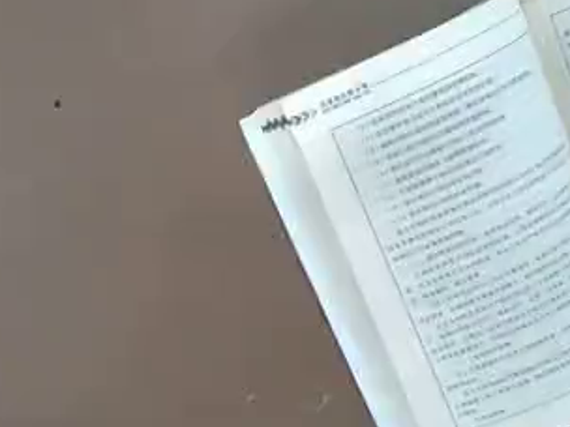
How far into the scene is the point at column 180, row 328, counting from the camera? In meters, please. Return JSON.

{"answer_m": 0.40}

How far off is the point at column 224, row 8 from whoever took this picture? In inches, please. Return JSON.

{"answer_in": 15}

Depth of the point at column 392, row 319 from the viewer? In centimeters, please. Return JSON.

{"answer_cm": 40}

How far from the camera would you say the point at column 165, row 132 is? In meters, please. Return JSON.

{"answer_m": 0.39}

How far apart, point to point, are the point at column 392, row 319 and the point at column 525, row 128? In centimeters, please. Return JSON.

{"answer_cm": 12}

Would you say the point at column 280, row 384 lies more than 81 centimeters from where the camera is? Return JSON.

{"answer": false}

